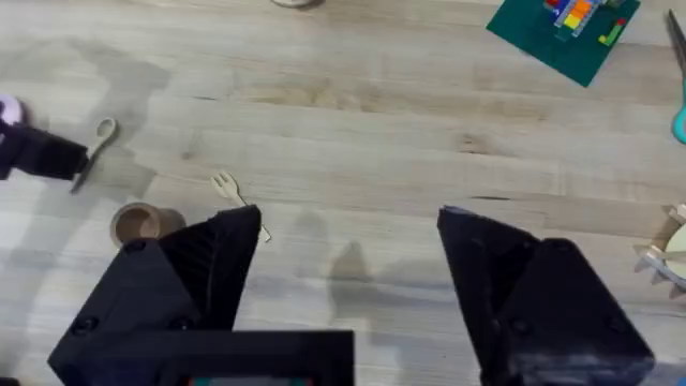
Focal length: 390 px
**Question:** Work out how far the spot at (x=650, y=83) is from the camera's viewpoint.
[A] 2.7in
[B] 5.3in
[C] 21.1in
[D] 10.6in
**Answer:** [C]

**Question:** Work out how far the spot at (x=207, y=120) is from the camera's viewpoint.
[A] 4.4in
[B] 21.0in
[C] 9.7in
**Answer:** [B]

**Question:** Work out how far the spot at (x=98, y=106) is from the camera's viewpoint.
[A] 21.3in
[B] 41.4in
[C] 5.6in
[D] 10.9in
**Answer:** [A]

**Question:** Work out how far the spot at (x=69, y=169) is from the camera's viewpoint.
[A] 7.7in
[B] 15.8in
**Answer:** [B]

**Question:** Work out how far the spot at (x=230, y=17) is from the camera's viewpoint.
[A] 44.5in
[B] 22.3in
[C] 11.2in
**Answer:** [B]

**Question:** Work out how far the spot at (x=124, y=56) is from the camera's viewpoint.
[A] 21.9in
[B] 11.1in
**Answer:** [A]

